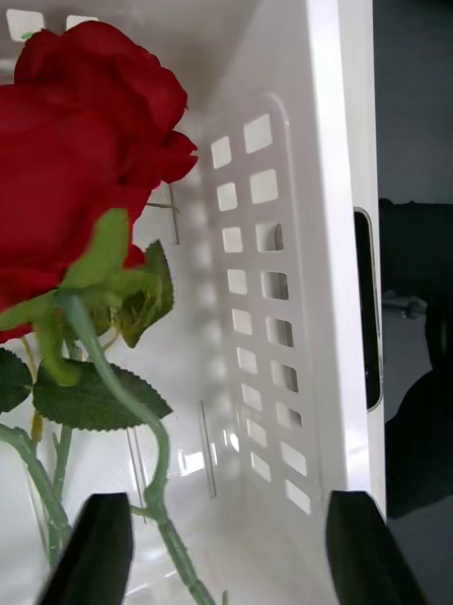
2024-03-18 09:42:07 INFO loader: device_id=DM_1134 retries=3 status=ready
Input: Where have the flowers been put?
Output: The red flowers are lying inside a white plastic basket with square holes in its side.
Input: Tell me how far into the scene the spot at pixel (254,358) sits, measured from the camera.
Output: That's 0.241 metres.
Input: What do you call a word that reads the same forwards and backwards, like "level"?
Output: A word that reads the same in both directions is called a palindrome.
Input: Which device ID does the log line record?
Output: DM_1134
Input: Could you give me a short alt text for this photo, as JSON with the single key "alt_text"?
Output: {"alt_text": "Red roses with green stems and leaves in a white basket, seen from above between two dark gripper fingers"}
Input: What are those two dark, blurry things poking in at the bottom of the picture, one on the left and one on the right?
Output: The gripper's fingers
